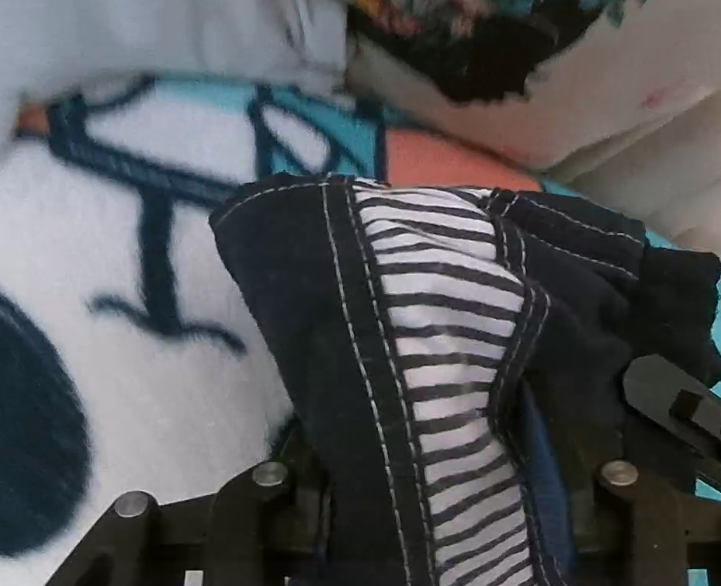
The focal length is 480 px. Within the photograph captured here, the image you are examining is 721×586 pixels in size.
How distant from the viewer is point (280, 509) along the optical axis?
0.080m

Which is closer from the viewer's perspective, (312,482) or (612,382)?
(312,482)

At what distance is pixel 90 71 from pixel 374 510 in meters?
0.180

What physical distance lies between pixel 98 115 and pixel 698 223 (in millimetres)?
560

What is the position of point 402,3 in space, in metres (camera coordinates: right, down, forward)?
(0.012, -0.109, 0.156)

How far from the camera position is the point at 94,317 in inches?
5.63

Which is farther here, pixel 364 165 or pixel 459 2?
pixel 364 165

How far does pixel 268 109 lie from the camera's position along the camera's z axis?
0.211m

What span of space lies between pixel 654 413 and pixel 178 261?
16.7cm

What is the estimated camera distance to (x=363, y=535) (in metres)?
0.083

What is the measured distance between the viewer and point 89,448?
127mm

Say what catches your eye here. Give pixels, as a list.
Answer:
- pants (450, 357)
- cartoon fleece blanket (23, 295)

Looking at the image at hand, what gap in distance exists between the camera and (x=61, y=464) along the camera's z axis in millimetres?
120

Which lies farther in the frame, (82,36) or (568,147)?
(568,147)

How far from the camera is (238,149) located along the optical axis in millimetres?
196

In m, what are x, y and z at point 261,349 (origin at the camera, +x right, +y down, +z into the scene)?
(-0.036, 0.020, 0.169)

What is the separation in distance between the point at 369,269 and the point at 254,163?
113 mm

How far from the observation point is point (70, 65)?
0.141 metres
